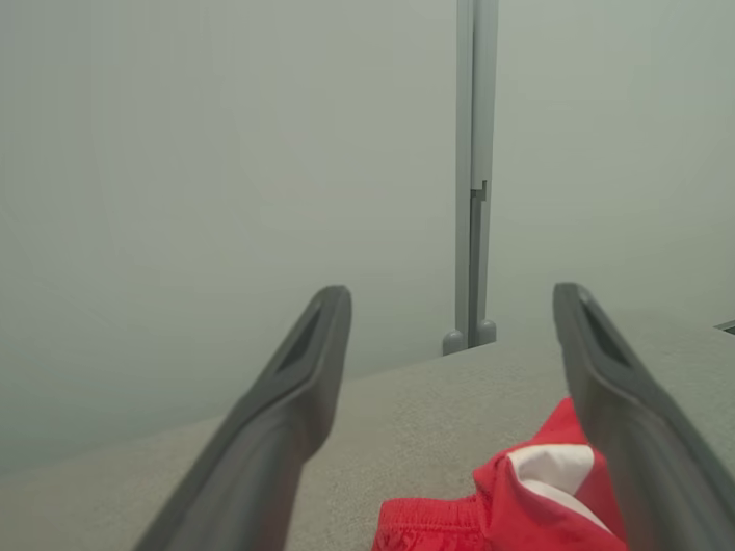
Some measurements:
The range from the camera to the garment at (x=512, y=532) is 18.6 cm.
The distance from the camera to point (x=36, y=150) is 60.8 cm.
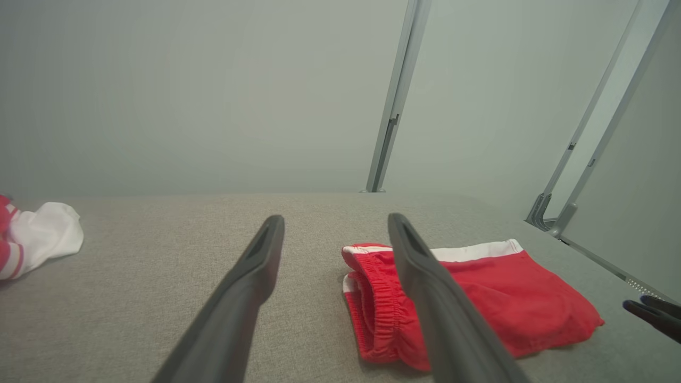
The range from the camera to point (x=515, y=332) is 23.0 cm.
The distance from the camera to point (x=342, y=206) is 45.9 cm.
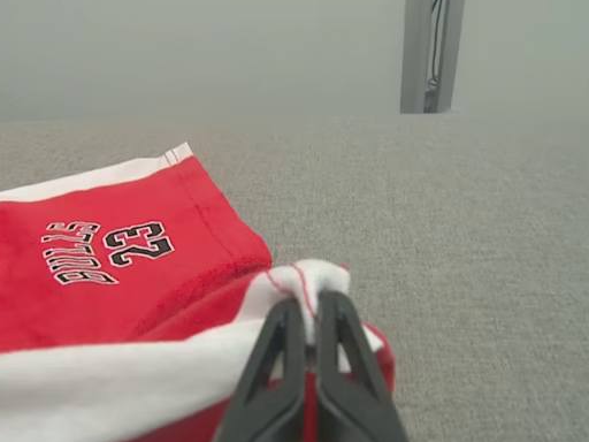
The range from the camera to point (x=396, y=204) is 32.9 cm.
The distance from the camera to point (x=47, y=433) is 12.0 cm.
